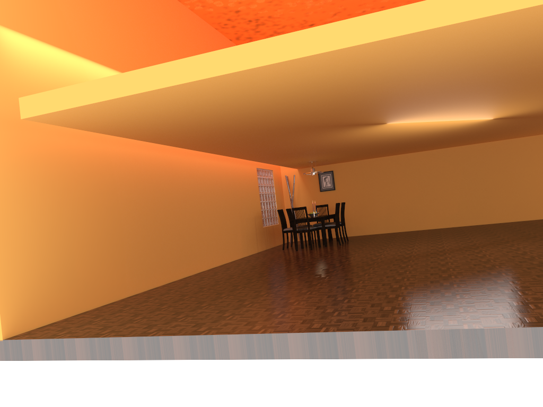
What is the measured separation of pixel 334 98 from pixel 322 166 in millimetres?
6878

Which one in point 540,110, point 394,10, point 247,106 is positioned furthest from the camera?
point 540,110

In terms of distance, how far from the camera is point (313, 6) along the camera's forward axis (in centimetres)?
806

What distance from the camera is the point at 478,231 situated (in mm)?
8543

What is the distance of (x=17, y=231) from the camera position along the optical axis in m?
4.02

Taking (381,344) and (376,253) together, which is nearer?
(381,344)

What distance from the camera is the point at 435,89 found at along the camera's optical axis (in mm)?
4277

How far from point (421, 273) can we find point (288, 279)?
4.77ft

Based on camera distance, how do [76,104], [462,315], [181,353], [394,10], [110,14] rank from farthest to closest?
[110,14], [76,104], [181,353], [462,315], [394,10]

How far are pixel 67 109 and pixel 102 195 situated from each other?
171 centimetres

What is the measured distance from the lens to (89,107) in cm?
353

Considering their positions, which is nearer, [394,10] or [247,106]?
[394,10]

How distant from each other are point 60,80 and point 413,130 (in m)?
4.64

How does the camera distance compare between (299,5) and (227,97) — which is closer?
(227,97)

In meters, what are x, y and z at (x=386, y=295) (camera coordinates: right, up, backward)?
(0.93, -0.75, -3.81)

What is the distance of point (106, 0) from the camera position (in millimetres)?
5561

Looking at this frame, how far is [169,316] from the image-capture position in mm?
3947

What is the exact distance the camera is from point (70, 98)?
138 inches

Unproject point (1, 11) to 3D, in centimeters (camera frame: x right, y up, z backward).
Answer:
(-236, 168, -412)

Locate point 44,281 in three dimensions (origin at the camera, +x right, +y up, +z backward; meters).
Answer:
(-2.04, -0.70, -4.23)

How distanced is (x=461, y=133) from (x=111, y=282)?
19.6ft

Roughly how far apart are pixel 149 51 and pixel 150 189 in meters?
1.91

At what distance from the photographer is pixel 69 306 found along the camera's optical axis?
4481 millimetres
